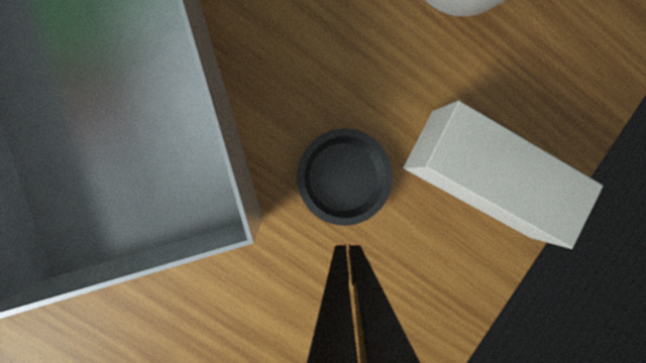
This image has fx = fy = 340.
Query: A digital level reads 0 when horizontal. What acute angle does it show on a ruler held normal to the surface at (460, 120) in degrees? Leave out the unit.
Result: 90
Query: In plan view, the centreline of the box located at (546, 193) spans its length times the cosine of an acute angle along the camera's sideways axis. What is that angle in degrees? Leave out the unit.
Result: 28
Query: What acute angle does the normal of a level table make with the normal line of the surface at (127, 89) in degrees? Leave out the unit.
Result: 0
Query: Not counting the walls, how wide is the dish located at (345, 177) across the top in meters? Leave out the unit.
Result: 0.05
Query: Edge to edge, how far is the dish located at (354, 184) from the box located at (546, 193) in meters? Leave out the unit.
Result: 0.01
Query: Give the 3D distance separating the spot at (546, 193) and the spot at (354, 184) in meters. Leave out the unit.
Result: 0.12
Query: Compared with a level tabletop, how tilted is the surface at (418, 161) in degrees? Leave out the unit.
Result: 90
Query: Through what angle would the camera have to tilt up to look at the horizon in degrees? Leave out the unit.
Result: 83
